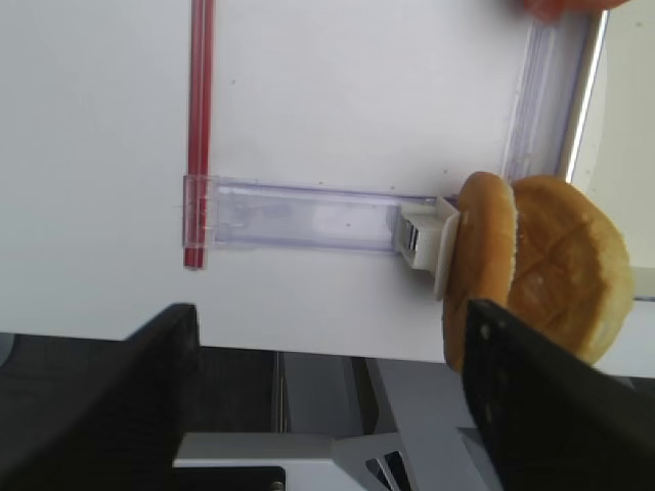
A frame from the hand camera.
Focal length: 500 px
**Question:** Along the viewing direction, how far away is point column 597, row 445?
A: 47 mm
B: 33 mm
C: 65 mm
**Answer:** C

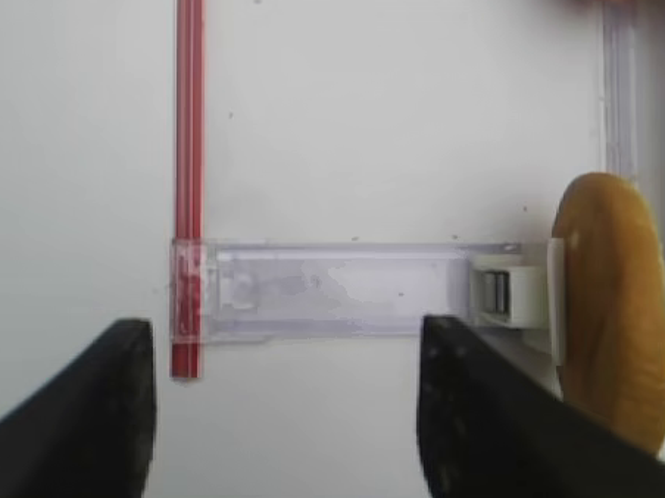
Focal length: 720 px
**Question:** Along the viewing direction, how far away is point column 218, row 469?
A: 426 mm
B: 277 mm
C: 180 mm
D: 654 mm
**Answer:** B

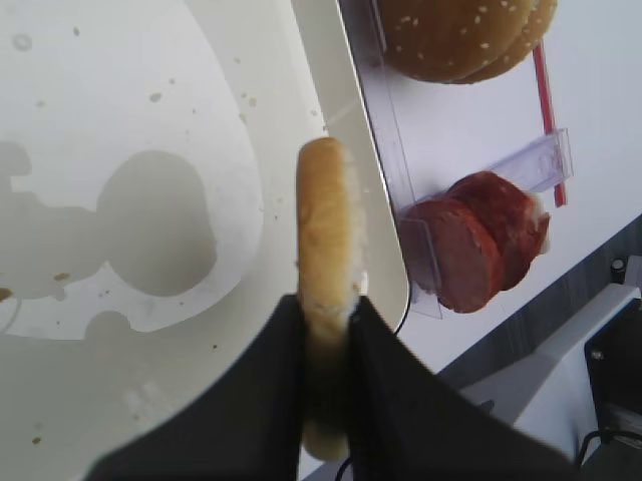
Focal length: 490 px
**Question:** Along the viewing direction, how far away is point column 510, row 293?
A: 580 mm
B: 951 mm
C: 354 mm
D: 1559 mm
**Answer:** C

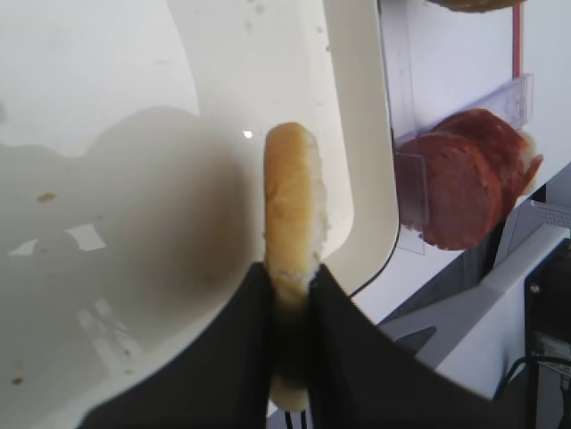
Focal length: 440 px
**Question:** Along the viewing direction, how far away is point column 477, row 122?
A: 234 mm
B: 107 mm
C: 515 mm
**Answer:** A

